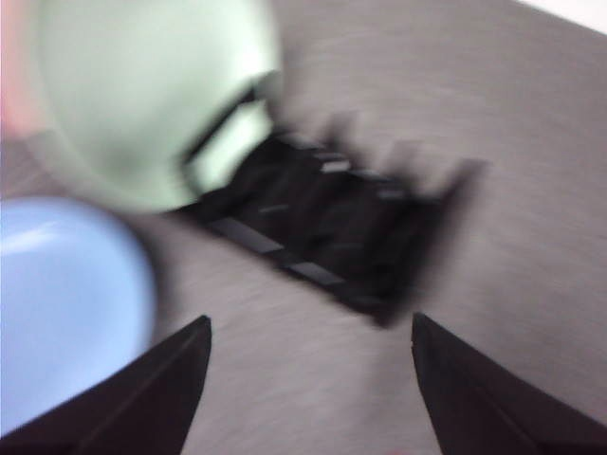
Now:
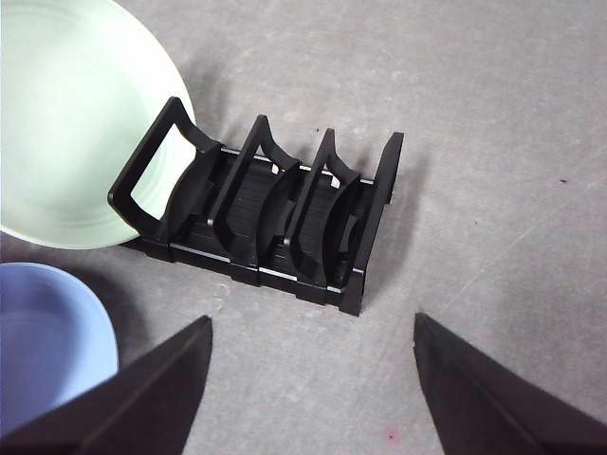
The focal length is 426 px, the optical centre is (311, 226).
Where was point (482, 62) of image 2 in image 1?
[552, 105]
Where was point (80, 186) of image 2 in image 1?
[145, 142]
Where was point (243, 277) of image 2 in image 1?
[284, 268]
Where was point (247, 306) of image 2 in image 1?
[285, 298]
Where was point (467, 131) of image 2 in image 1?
[528, 171]
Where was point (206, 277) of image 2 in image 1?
[248, 259]
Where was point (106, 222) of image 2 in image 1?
[164, 184]
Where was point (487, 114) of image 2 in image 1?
[550, 158]
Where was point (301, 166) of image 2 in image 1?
[362, 170]
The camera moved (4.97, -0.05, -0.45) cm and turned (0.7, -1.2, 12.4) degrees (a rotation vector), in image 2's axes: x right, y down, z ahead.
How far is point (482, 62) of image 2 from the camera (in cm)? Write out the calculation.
Same point in image 1: (552, 105)
Lens distortion: small
Without the rotation = (552, 105) rotated by (-0.7, 1.2, -12.4) degrees = (531, 59)
Disparity in x = 531 - 482 = 49 px
Pixels from centre = 531 - 311 = 220 px
Depth = (focal length · move right - pixels from centre · move ahead) / disparity = (426 · 4.97 - 220 · (-0.45)) / 49 = (2117.22 - (-99)) / 49 = 2216.22 / 49 = 45.2 cm
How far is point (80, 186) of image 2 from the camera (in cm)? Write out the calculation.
Same point in image 1: (145, 142)
Lens distortion: small
Without the rotation = (145, 142) rotated by (-0.7, 1.2, -12.4) degrees = (142, 184)
Disparity in x = 142 - 80 = 62 px
Pixels from centre = 142 - 311 = -169 px
Depth = (focal length · move right - pixels from centre · move ahead) / disparity = (426 · 4.97 - (-169) · (-0.45)) / 62 = (2117.22 - 76.05) / 62 = 2041.17 / 62 = 32.9 cm
